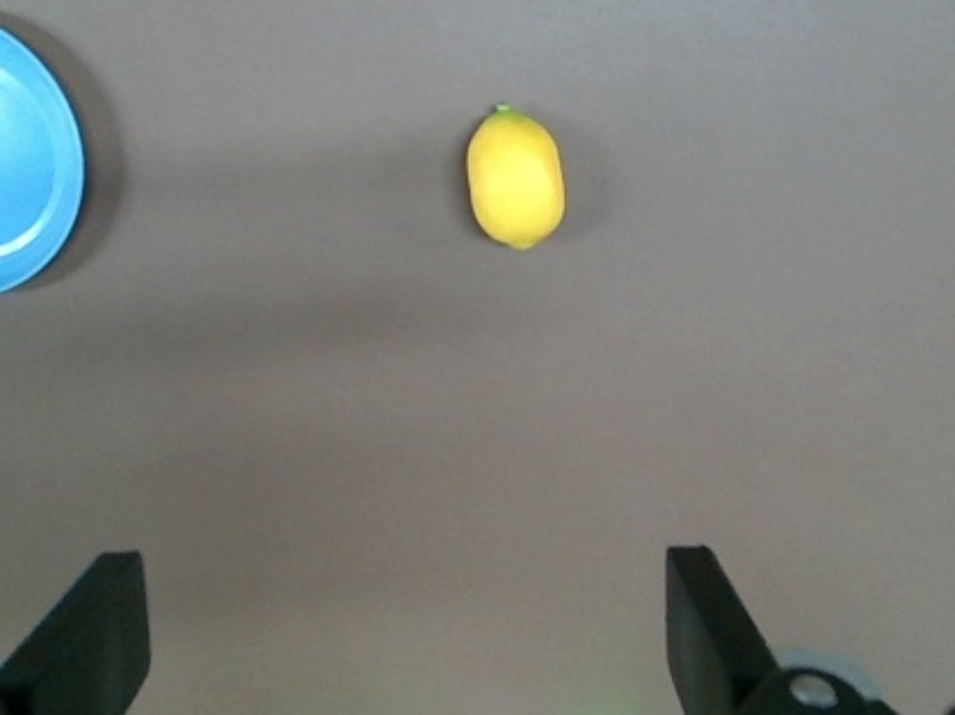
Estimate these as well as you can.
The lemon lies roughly 0.39 metres from the fingertips.
